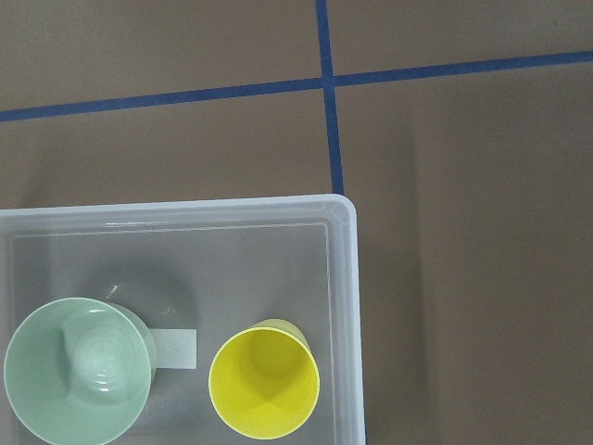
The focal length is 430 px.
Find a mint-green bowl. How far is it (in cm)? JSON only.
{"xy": [79, 371], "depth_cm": 37.6}
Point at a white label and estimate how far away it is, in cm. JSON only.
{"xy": [173, 348], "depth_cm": 38.2}
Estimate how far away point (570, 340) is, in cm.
37.2
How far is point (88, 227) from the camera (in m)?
0.385
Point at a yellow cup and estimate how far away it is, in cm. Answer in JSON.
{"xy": [263, 382], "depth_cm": 36.2}
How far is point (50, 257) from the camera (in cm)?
38.8
